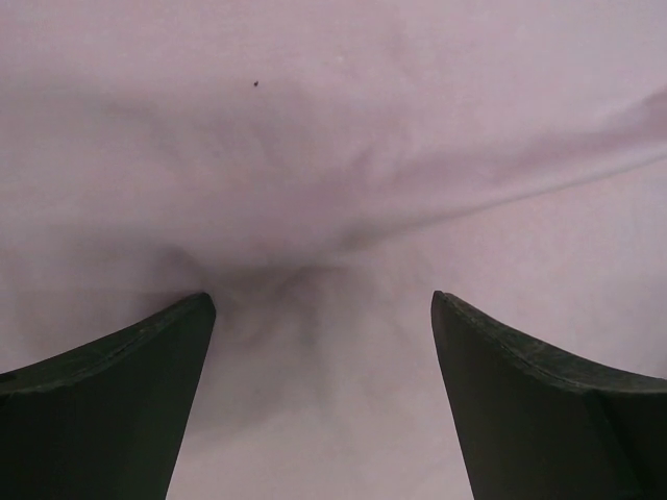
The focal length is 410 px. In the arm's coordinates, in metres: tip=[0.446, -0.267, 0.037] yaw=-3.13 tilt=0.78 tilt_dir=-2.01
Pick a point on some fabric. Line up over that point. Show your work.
Fabric: pixel (469, 148)
Going straight down, the gripper lands at: (304, 287)
Error right in the image ≈ 0.078 m
Error up in the image ≈ 0.056 m
Image right, in the arm's axes = (cos(yaw), sin(yaw)) = (cos(-3.13), sin(-3.13)) = (-1.000, -0.012)
Image up, in the arm's axes = (-sin(yaw), cos(yaw)) = (0.012, -1.000)
Move = error right × image right + error up × image up = 0.078 × (-1.000, -0.012) + 0.056 × (0.012, -1.000) = (-0.077, -0.057) m
Target = tip + move = (0.446, -0.267) + (-0.077, -0.057) = (0.369, -0.324) m
Distance to move = √((-0.077)² + (-0.057)²) = 0.096 m
Lined up before moving (within 0.02 m)? 0.096 ≥ 0.02, so no
